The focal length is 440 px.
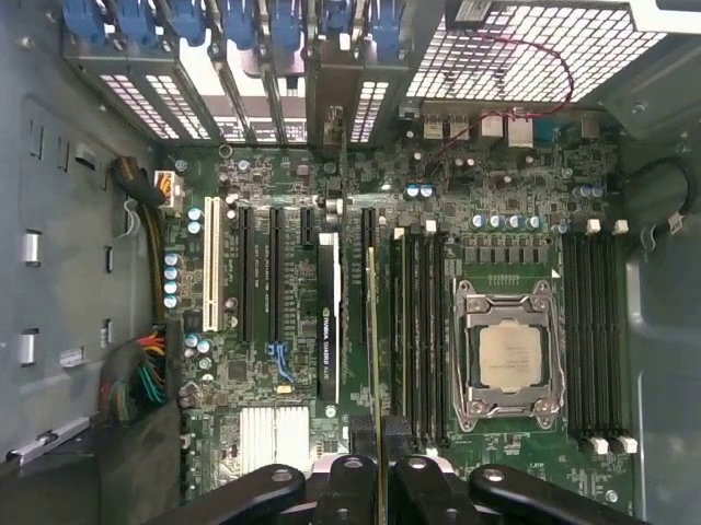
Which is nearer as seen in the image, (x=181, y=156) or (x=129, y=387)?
(x=129, y=387)

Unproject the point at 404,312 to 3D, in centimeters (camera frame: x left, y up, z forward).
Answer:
(-3.8, -2.9, 29.3)

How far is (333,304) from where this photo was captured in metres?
0.223

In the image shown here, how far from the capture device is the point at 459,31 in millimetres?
191

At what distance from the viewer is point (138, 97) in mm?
219

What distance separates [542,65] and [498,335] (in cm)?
16.6

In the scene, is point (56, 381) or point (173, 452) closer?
point (56, 381)

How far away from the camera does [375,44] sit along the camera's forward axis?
18.8 cm

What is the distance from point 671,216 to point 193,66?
29.2 centimetres

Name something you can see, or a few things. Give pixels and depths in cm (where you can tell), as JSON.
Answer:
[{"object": "long black card", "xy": [328, 317], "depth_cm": 22.2}, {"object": "ram", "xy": [375, 328]}, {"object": "square metal CPU socket", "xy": [510, 357], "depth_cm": 29.2}]

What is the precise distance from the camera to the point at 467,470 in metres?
0.292

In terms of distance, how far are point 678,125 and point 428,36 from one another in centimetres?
15.9

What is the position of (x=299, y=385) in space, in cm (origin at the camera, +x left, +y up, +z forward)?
(3.2, -7.7, 28.8)

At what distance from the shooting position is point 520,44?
20.7 cm

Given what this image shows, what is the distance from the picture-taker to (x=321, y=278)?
0.224 m

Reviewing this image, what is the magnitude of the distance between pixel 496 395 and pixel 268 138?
0.229 m

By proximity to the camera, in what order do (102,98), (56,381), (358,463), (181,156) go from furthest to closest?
(181,156), (102,98), (56,381), (358,463)

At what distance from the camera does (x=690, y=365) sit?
259mm
